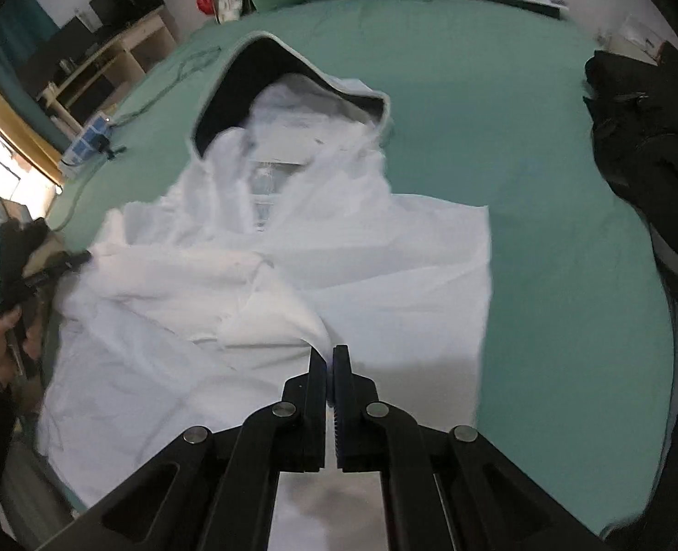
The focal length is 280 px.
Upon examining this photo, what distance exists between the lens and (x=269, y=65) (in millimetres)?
251

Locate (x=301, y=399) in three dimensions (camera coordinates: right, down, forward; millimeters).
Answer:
(-12, 40, 85)

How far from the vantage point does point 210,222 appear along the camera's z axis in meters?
0.22

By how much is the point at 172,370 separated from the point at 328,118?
262mm

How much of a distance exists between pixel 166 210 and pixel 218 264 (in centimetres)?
12.4

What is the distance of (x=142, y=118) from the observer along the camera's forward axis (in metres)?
0.41

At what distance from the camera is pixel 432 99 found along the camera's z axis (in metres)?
0.22

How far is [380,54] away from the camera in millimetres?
283

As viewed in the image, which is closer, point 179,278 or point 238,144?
point 179,278

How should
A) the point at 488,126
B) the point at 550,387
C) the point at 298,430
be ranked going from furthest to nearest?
the point at 488,126, the point at 550,387, the point at 298,430

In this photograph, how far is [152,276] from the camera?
19.9 cm

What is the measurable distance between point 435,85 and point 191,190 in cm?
27.1

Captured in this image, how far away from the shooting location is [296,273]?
0.18 metres

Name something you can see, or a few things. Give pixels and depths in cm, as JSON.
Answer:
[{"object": "green bed", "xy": [536, 171], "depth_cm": 16.3}, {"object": "white hooded jacket", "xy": [375, 263], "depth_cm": 16.7}]

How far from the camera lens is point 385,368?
14.2cm

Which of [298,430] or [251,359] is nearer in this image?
[298,430]

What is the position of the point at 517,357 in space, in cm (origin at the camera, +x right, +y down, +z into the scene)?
(9.3, 4.2, 12.0)

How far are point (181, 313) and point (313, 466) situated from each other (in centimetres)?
16.8
